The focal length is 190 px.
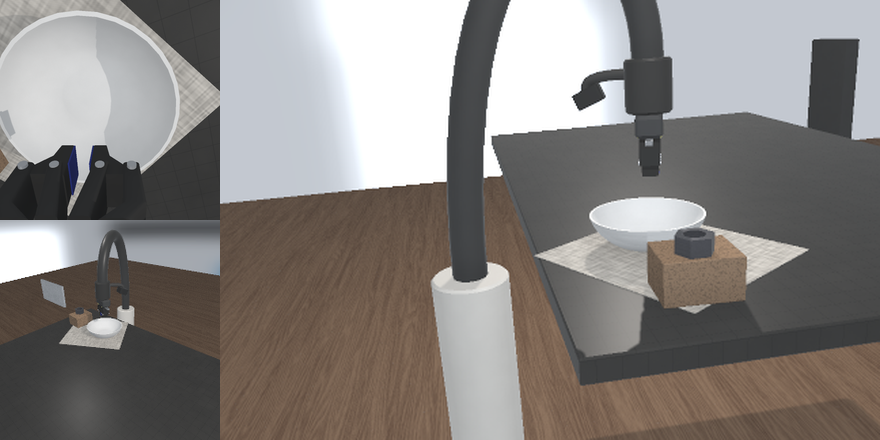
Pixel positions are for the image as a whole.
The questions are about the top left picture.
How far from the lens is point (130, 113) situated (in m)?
0.20

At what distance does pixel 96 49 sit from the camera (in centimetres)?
16.8

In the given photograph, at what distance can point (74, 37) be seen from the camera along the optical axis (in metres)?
0.16

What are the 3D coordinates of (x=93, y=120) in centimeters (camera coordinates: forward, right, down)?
(20.4, -1.8, 1.2)

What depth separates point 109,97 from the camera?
0.19 metres

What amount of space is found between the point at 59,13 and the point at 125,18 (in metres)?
0.06

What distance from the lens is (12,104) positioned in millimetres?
171

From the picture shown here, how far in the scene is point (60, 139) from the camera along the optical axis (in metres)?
0.20

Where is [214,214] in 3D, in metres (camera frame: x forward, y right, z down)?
(0.261, 0.146, 0.146)

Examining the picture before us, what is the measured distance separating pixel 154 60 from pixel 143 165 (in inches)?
3.79

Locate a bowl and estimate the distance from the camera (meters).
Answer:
(86, 90), 0.190 meters

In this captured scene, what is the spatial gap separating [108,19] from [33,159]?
14.2cm

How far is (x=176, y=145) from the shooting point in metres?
0.22

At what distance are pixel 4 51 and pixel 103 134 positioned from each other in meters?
0.12

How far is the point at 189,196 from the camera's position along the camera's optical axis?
249 millimetres

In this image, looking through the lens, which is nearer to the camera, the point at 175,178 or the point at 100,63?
the point at 100,63
